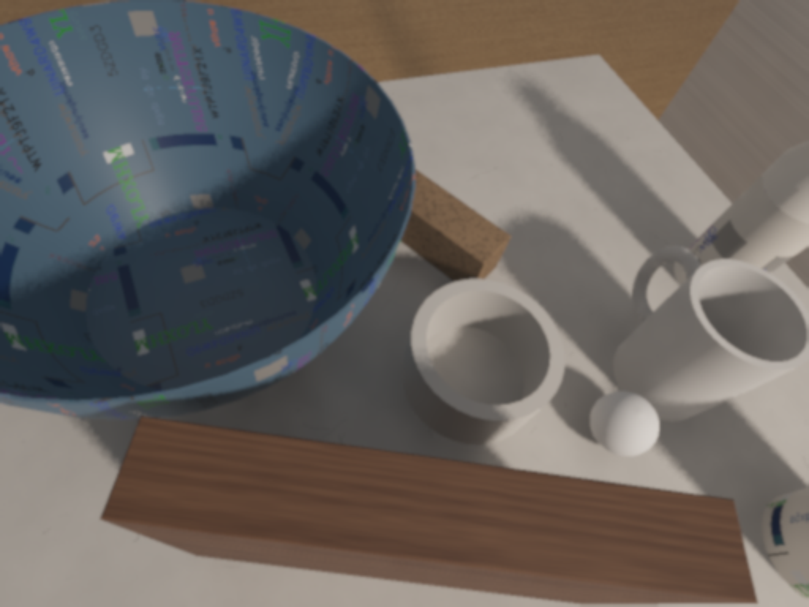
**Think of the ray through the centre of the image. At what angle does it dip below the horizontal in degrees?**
58

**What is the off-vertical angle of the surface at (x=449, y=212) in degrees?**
90

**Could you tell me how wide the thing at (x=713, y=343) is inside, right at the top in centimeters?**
6.2

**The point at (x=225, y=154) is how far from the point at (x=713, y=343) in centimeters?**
33.8

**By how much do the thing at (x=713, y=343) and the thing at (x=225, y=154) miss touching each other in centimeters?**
16.6

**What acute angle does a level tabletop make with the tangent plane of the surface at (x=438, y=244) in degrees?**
90

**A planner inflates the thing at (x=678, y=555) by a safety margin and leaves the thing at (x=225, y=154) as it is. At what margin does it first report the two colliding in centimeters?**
0.8

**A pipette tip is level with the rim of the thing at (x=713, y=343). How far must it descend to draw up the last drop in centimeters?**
9.2

